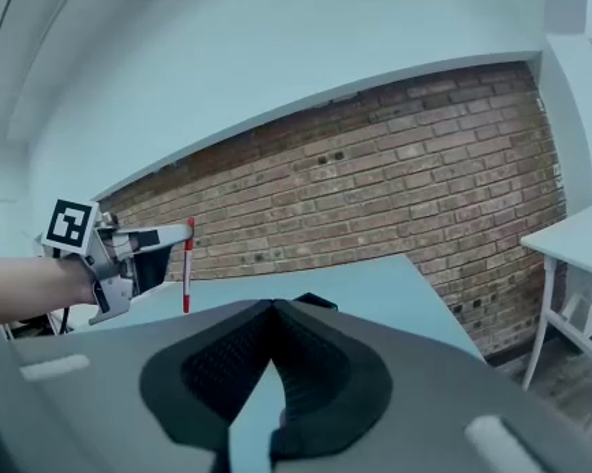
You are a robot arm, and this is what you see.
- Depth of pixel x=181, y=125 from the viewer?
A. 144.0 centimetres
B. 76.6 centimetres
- B
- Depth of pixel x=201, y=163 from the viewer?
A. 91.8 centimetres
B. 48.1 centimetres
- A
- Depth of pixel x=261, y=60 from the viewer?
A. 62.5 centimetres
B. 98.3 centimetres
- A
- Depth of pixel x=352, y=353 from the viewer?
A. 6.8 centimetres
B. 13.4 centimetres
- A
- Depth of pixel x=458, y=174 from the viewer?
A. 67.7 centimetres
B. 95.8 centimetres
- A
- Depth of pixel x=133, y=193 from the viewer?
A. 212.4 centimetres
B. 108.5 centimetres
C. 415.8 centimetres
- B
